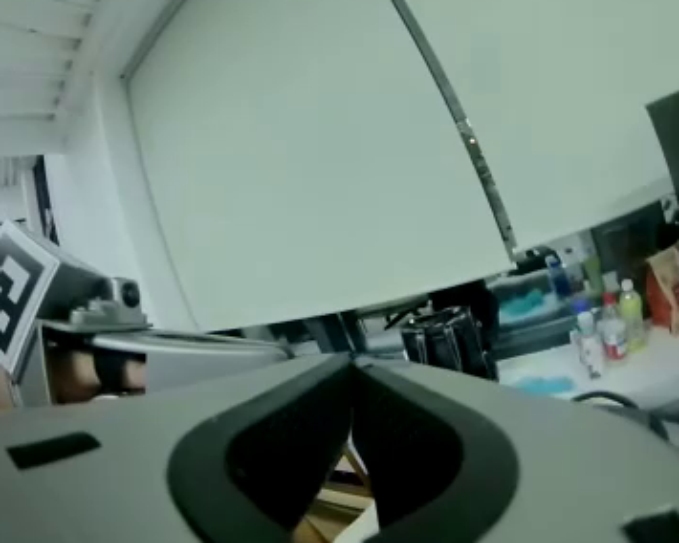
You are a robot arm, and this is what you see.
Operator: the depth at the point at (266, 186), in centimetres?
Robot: 111cm.
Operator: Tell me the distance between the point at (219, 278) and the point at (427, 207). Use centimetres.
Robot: 111cm.
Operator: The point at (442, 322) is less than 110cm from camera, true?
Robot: Yes.
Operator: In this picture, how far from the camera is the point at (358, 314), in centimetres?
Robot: 152cm.
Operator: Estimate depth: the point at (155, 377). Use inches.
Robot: 5in.
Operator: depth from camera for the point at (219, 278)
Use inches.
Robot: 57in.
